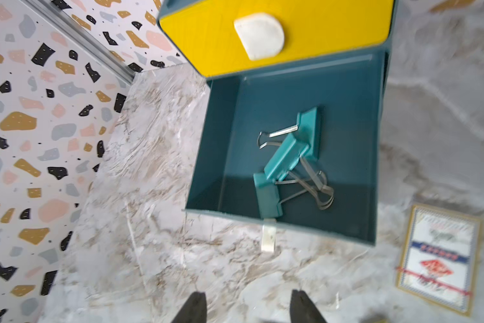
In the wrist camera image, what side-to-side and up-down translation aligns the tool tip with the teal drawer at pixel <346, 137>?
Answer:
right 10.5 centimeters / up 1.9 centimeters
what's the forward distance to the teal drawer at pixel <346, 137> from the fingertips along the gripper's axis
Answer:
roughly 17.0 centimeters
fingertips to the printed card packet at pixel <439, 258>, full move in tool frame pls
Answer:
right 19.1 centimeters / down 7.6 centimeters / forward 10.0 centimeters
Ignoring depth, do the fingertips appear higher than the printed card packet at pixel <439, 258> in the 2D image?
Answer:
no
